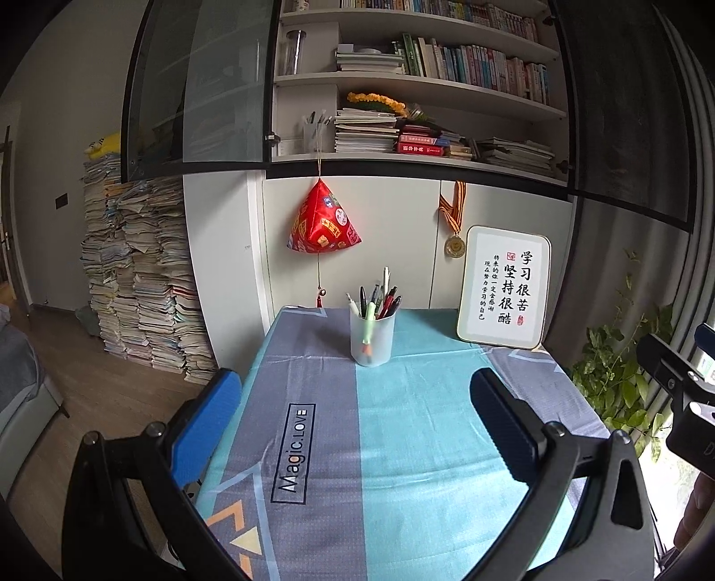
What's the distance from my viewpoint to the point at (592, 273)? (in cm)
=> Close to 71.3 centimetres.
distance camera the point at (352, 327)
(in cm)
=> About 45.8 centimetres from the camera.
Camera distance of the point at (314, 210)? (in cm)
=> I'd say 65.9 centimetres.
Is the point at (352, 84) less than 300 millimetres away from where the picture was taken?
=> nope
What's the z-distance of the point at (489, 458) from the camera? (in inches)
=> Roughly 10.8 inches.
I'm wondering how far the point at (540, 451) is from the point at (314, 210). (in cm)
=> Close to 67.3 centimetres.
